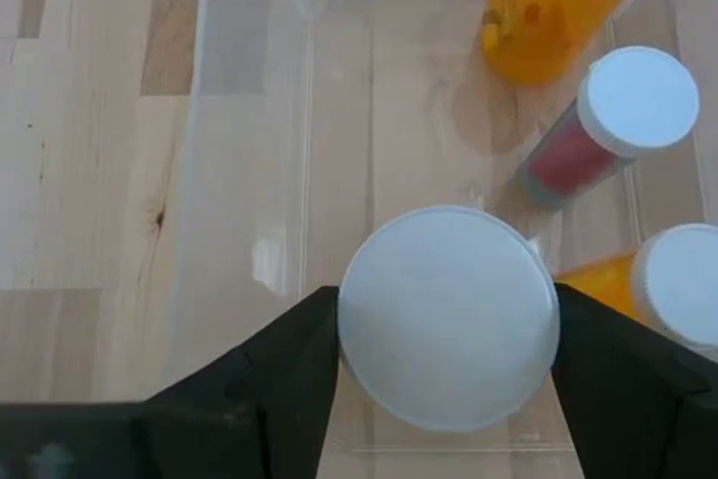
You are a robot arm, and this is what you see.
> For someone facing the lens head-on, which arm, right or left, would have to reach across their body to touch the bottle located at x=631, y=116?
Right.
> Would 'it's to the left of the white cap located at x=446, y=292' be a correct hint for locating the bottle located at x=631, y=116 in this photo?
No.
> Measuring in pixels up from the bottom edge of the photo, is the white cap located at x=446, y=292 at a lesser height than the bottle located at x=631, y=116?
Yes.
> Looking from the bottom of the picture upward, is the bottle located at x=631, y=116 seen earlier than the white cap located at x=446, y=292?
No.
